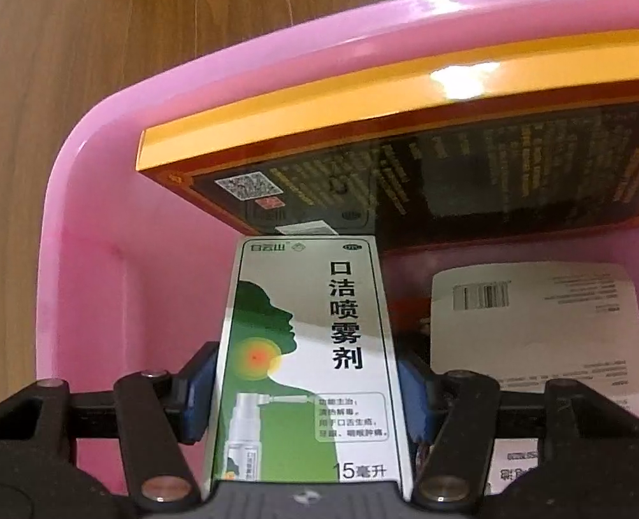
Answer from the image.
Input: From the camera, how far is the spot at pixel (104, 416)?
Options: 17.0cm | 75.8cm | 8.1cm | 35.9cm
Output: 8.1cm
Input: From the camera, how far is the spot at pixel (620, 491)?
Options: 1.1cm | 5.0cm | 3.0cm | 1.8cm
Output: 5.0cm
Input: From the camera, how far is the spot at pixel (11, 337)?
Options: 66.3cm | 36.1cm
Output: 66.3cm
Input: From the camera, how far is the spot at pixel (146, 32)?
Options: 115.0cm | 65.6cm
Output: 65.6cm
Input: From the camera, how far is the spot at pixel (75, 11)?
Options: 36.2cm | 78.1cm
Output: 78.1cm
Input: From the camera, how far is the spot at pixel (158, 397)?
Options: 9.0cm | 13.8cm
Output: 9.0cm
